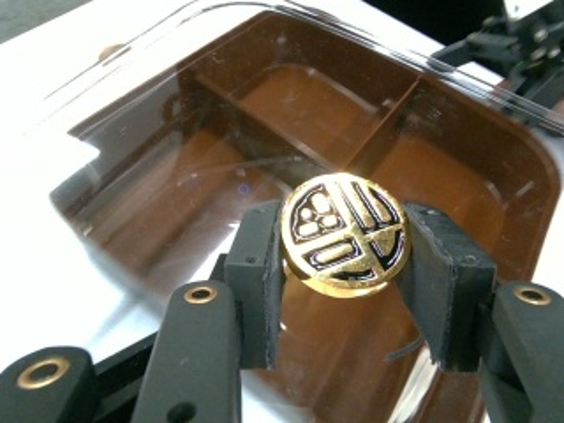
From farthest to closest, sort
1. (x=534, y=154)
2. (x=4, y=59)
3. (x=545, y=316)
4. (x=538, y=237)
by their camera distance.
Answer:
(x=4, y=59)
(x=534, y=154)
(x=538, y=237)
(x=545, y=316)

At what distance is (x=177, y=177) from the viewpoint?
279 millimetres

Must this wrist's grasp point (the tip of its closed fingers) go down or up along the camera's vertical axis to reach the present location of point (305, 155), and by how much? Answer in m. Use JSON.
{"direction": "up", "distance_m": 0.044}

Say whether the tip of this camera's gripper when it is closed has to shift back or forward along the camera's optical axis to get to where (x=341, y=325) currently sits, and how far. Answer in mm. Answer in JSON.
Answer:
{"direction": "forward", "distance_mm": 130}

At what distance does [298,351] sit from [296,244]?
159 mm

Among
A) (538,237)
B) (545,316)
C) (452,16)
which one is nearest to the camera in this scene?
(545,316)

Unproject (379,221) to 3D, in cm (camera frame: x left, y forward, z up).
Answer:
(-2.4, 9.3, -0.2)

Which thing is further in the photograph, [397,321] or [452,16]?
[452,16]

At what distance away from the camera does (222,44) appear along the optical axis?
0.289m

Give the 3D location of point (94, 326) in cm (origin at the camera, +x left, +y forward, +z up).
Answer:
(10.6, 22.5, -6.6)

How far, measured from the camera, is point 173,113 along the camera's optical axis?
0.919 ft

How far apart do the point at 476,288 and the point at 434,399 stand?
0.603ft

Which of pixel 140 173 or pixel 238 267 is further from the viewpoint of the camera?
pixel 140 173

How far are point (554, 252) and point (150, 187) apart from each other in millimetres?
320

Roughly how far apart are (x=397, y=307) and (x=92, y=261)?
7.76 inches

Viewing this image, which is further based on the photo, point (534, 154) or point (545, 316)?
point (534, 154)

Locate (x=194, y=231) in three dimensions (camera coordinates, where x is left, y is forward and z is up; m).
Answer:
(0.058, 0.261, -0.014)

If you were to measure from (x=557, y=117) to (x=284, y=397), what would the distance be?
0.300 metres

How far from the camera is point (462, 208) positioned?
299mm

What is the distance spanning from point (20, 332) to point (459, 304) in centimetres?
23.5

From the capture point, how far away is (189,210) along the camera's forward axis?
0.879 feet

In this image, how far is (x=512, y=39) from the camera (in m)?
0.304

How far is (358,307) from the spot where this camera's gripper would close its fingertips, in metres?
0.152

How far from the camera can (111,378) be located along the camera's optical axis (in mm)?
64

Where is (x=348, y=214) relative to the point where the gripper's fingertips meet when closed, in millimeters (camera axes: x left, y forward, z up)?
(1, -18, 7)

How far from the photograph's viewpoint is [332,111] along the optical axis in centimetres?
33.4

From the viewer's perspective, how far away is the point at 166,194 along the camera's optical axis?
27.1 cm
